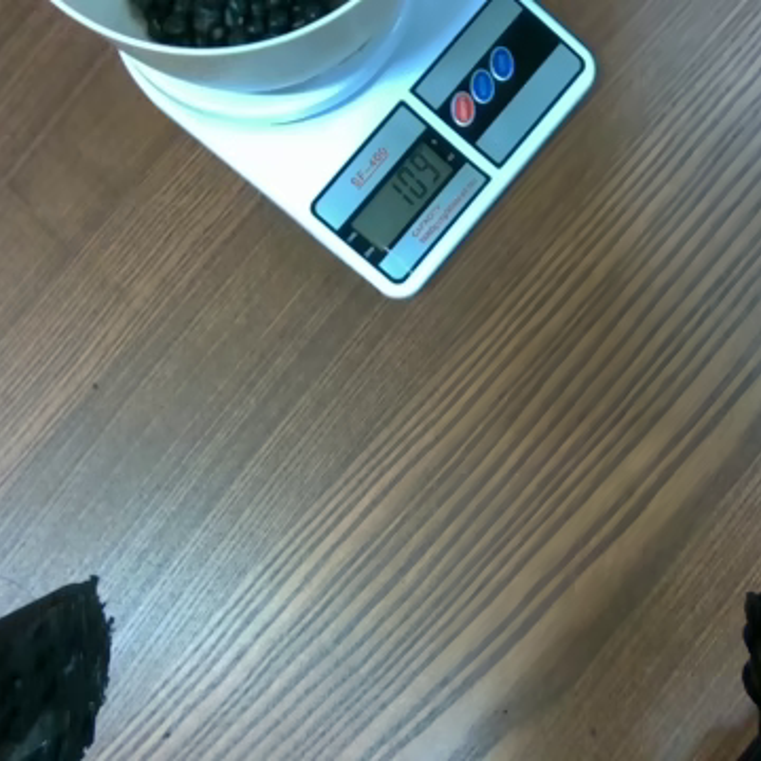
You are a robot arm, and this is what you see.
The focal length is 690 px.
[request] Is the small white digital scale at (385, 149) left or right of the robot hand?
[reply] left
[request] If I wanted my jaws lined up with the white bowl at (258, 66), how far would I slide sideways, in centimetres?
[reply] 6.8 cm left
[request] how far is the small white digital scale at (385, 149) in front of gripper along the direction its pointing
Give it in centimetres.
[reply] 26.1 cm
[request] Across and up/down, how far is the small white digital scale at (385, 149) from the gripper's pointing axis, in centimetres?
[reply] 2.6 cm left, then 3.0 cm up
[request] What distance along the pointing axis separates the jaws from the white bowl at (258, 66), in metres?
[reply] 0.208 m
